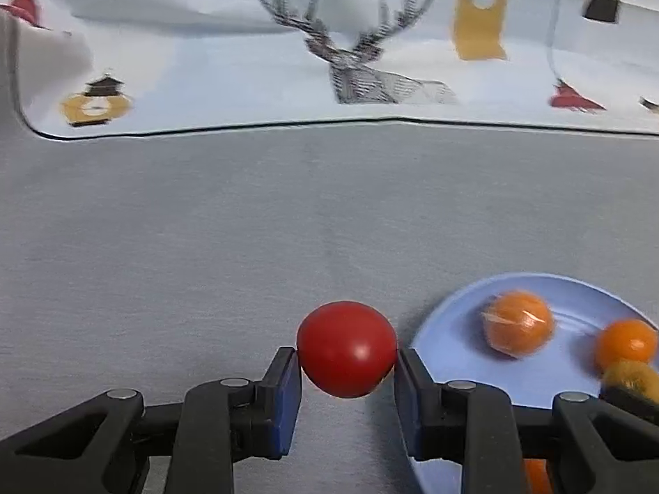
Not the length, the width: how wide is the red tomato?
2.9 cm

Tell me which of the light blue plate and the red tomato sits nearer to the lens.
the red tomato

